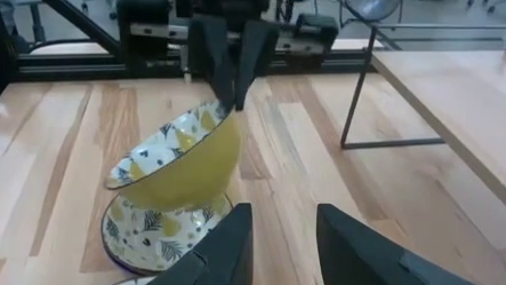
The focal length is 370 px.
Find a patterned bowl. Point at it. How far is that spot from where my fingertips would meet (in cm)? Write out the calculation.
Where the fingertips would meet: pixel (285, 215), depth ≈ 10.9 cm
Patterned bowl: pixel (170, 176), depth ≈ 23.9 cm
Ahead = object depth - fingertip depth = 23.9 - 10.9 = 13.0 cm
Right of the fingertips ≈ -6.1 cm
Down from the fingertips ≈ -0.2 cm
Distance = √(ahead² + right² + down²) = √(13.0² + (-6.1)² + (-0.2)²) = 14.4 cm
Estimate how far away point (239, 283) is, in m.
0.07
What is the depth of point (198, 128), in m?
0.32
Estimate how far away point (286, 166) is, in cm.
50.7
